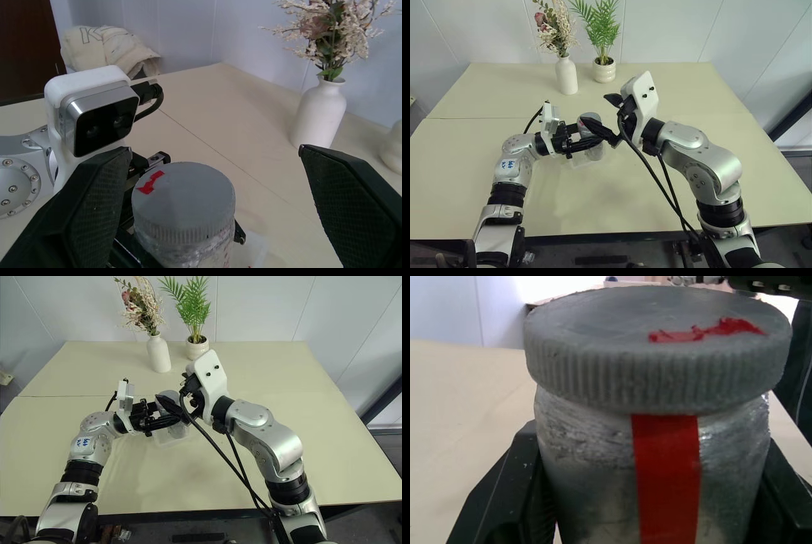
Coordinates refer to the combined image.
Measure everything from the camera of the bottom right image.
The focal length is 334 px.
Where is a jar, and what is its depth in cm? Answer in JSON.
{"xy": [657, 479], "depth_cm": 5.7}
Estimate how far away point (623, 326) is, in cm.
6.0
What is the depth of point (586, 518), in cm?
6.5
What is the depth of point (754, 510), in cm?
6.7
